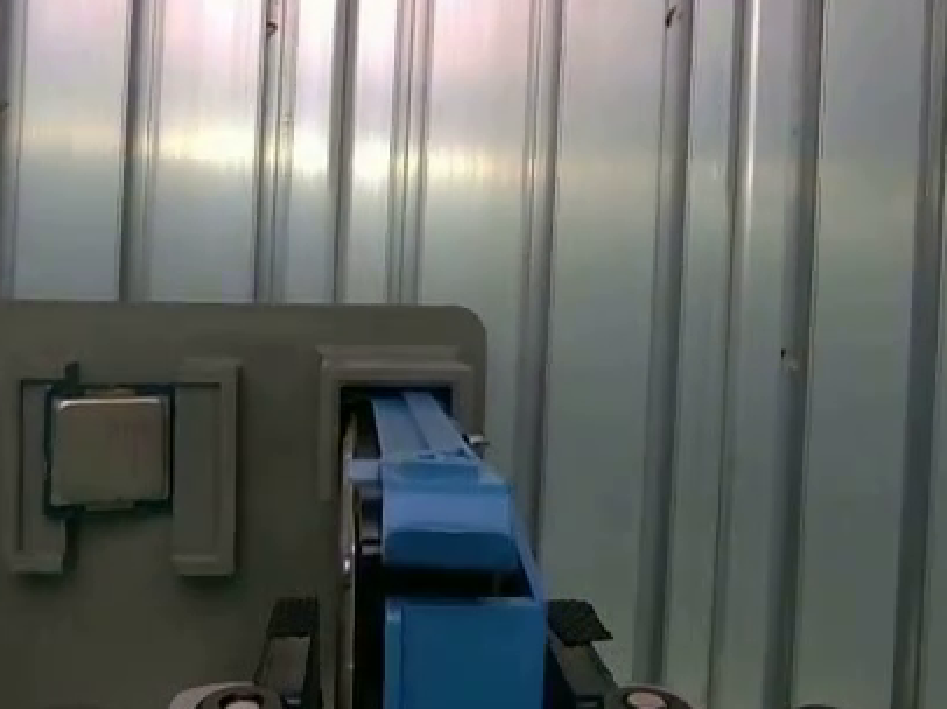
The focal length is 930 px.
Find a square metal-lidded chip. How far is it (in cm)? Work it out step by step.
Location: (106, 453)
Opposite edges: (50, 448), (169, 448)
Size in pixels = 169 - 50 = 119 px
Actual size ≈ 3.2 cm
Depth = focal length * actual size / size in pixels = 930 * 3.2 / 119 = 25.0 cm
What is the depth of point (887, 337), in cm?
27.9
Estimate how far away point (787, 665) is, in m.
0.28
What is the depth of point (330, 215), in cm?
27.5
